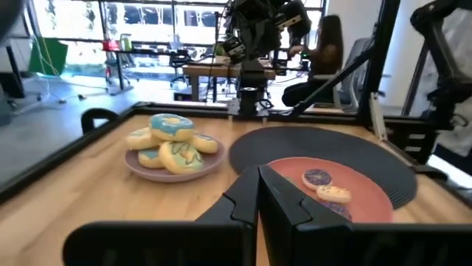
Query: What would you say the width of the small green donut at (181, 157) is?
[A] 12.7 cm
[B] 37.7 cm
[C] 21.9 cm
[D] 7.4 cm
Result: [D] 7.4 cm
Query: Next: overall length of the blue donut at (172, 128).
[A] 3.9 cm
[B] 8.0 cm
Result: [B] 8.0 cm
Query: How far back from the lens is the purple plate at (155, 174)?
[A] 39.5 cm
[B] 21.1 cm
Result: [A] 39.5 cm
